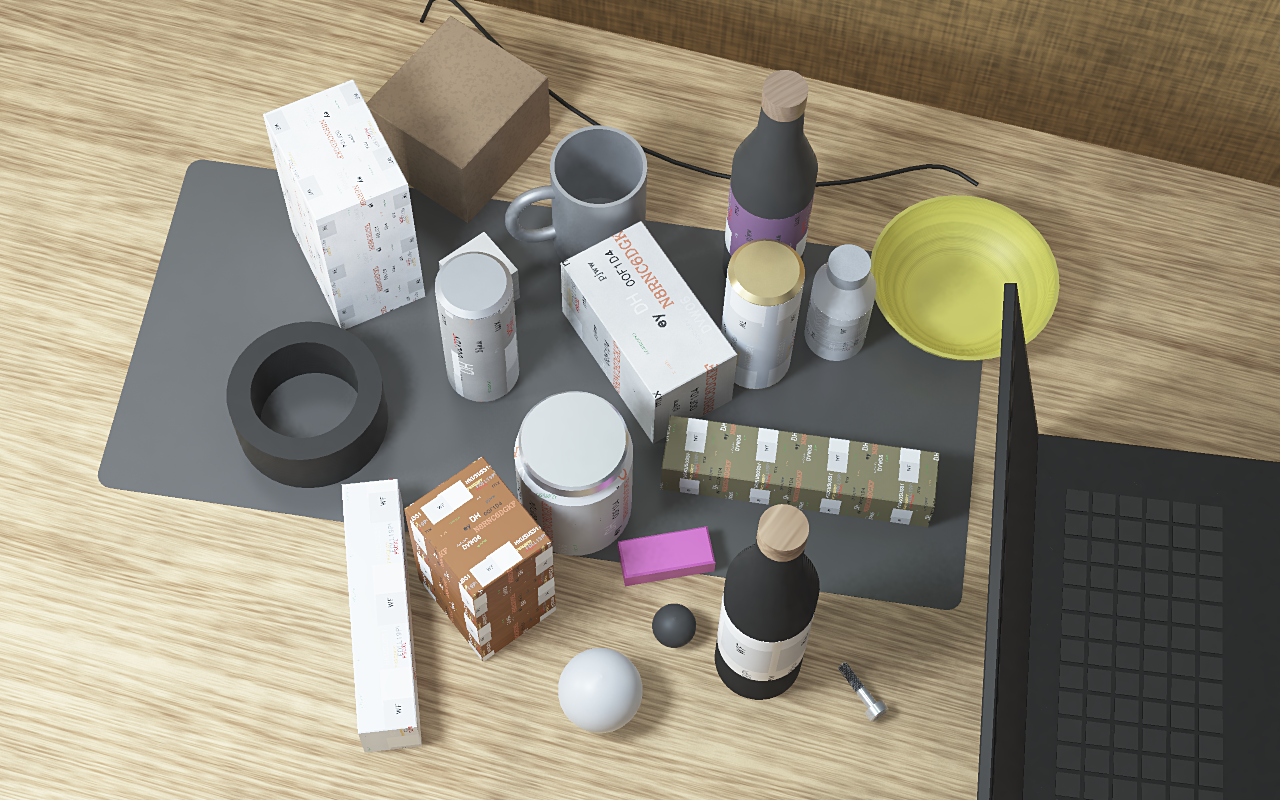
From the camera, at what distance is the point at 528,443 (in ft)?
4.559

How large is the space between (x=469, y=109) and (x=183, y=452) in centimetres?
32.7

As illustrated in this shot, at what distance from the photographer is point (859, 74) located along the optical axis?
197.9 centimetres

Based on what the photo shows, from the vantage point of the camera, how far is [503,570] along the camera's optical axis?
1.335 meters

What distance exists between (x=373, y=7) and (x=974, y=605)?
0.681 m

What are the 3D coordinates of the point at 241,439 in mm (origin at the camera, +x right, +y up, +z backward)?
(-281, -28, -1474)

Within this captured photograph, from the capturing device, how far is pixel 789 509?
4.078 feet

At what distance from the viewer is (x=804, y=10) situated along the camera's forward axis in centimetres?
191.7

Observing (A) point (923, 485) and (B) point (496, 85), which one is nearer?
(A) point (923, 485)

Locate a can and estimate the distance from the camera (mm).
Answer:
(478,325), 1420 mm

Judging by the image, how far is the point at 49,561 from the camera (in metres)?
1.468

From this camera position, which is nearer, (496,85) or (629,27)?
(496,85)

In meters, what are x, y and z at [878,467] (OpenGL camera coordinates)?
(0.168, -0.047, -1.469)

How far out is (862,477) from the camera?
146.5cm

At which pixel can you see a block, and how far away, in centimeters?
(666,556), 145.7 centimeters

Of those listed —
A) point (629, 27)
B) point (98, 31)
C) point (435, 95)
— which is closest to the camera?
point (435, 95)

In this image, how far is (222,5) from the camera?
168.5 centimetres

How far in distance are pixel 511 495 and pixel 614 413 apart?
95 millimetres

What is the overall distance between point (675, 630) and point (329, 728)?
244mm
